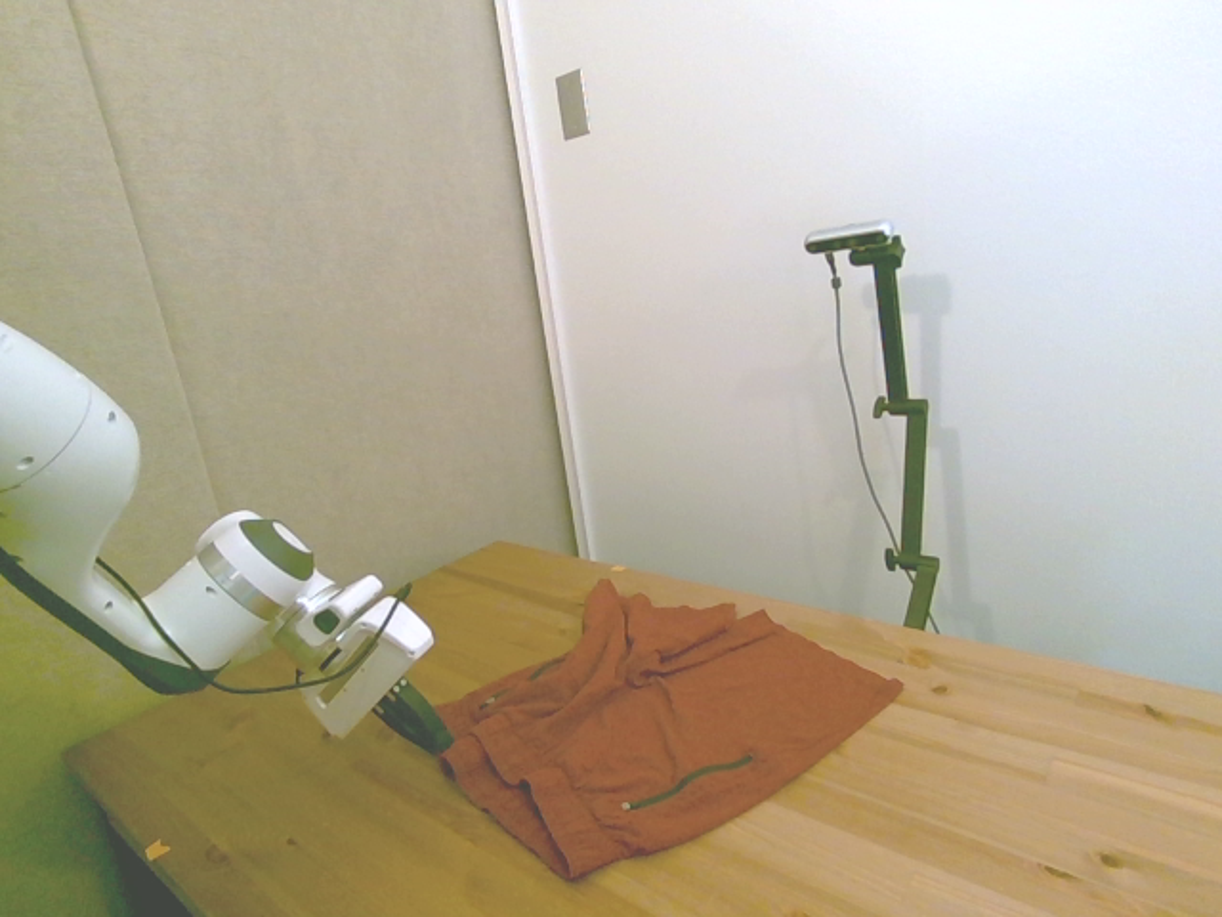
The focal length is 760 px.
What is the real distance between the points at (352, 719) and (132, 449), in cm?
40.7
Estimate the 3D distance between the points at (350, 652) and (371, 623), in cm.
6.6
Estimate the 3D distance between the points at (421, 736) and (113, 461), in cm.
43.2
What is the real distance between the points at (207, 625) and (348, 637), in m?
0.14
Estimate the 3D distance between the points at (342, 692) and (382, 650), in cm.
9.5
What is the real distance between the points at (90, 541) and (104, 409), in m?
0.10
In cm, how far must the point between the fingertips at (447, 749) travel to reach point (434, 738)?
2.6
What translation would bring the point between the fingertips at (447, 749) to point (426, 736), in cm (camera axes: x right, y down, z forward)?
-2.0, -1.9, -1.3
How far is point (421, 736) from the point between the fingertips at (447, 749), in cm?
3.3
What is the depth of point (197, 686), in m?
0.70
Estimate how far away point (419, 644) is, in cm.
76.7
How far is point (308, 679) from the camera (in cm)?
83.7
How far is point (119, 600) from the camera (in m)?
0.64
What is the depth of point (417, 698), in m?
0.81
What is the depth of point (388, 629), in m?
0.76
